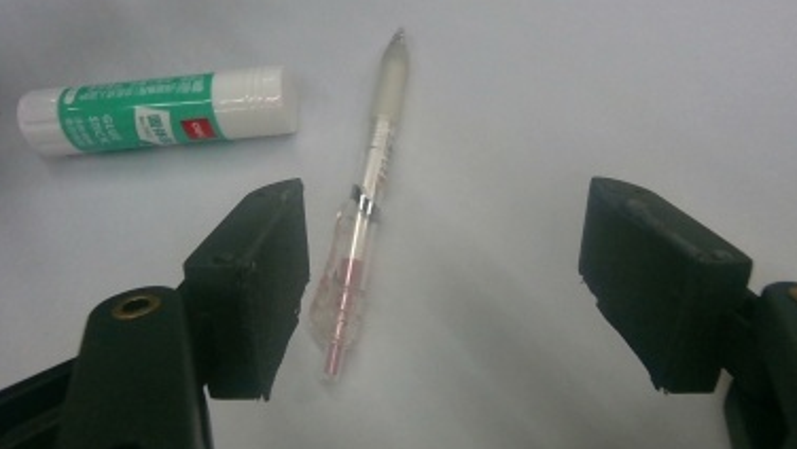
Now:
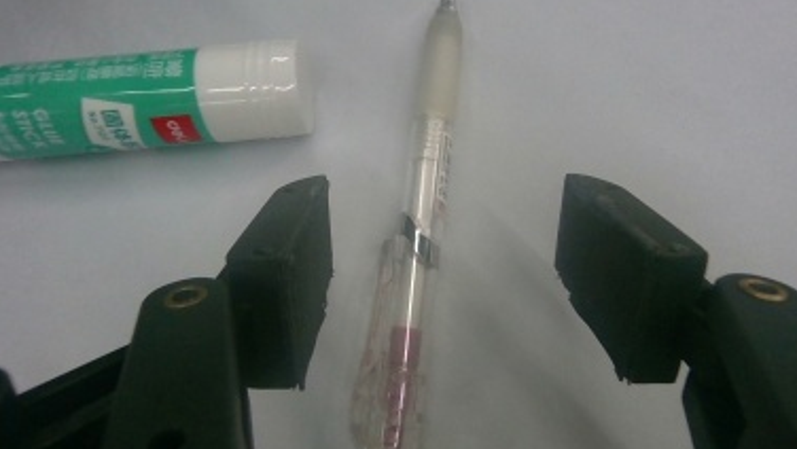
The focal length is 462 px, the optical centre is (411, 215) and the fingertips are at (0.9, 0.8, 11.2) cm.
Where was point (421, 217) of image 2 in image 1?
[367, 186]
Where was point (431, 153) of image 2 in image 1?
[377, 143]
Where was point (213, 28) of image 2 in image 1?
[225, 58]
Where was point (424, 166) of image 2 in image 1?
[372, 152]
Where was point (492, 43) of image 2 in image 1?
[432, 66]
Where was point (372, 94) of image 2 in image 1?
[340, 104]
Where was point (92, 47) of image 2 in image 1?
[138, 74]
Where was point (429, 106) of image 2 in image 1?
[379, 111]
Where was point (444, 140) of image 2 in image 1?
[387, 135]
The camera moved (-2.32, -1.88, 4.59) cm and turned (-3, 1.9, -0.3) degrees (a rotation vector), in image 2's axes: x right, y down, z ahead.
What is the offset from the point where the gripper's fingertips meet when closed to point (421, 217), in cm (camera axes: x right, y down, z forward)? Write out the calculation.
Same point in image 1: (367, 186)
Lens distortion: small
Corrected for the turn = (367, 186) rotated by (3, -1.9, 0.3) degrees = (351, 161)
Parallax in x = 351 - 421 = -70 px
Pixels from centre = 351 - 411 = -60 px
Depth = (focal length * move right - pixels from centre * move ahead) / parallax = (462 * (-2.32) - (-60) * 4.59) / (-70) = (-1071.84 - (-275.4)) / (-70) = -796.44 / (-70) = 11.4 cm
Right of the camera = (x - centre x) * depth / focal length = (421 - 411) * 11.4 / 462 = 0.2 cm
Down from the camera = (y - centre y) * depth / focal length = (217 - 215) * 11.4 / 462 = 0.0 cm
Offset = (right, down, depth) - fingertips = (0.2, 0.0, 11.4) - (0.9, 0.8, 11.2) = (-0.7, -0.8, 0.2) cm
If I closed now, would that point be between the fingertips? yes
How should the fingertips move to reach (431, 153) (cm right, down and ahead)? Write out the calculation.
Same point in image 1: (377, 143)
Lens distortion: small
Corrected for the turn = (377, 143) rotated by (3, -1.9, 0.3) degrees = (362, 118)
Parallax in x = 362 - 431 = -69 px
Pixels from centre = 362 - 411 = -49 px
Depth = (focal length * move right - pixels from centre * move ahead) / parallax = (462 * (-2.32) - (-49) * 4.59) / (-69) = (-1071.84 - (-224.91)) / (-69) = -846.93 / (-69) = 12.3 cm
Right of the camera = (x - centre x) * depth / focal length = (431 - 411) * 12.3 / 462 = 0.5 cm
Down from the camera = (y - centre y) * depth / focal length = (153 - 215) * 12.3 / 462 = -1.7 cm
Offset = (right, down, depth) - fingertips = (0.5, -1.7, 12.3) - (0.9, 0.8, 11.2) = (-0.4, -2.5, 1.1) cm
If I closed now, would that point be between the fingertips? no
